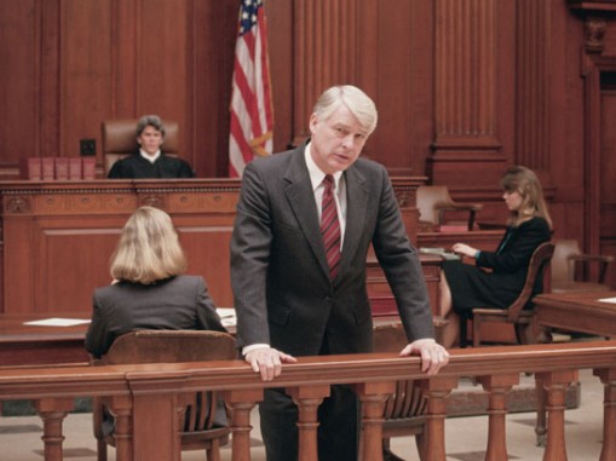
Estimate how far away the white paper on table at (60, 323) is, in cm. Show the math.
Edge pixels: (24, 322), (90, 322)
Real size ≈ 30.2 cm
Apparent size = 90 - 24 = 66 px
Focal length ≈ 1410 px
Distance = focal length · real size / apparent size = 1410 · 30.2 / 66 = 645.2 cm
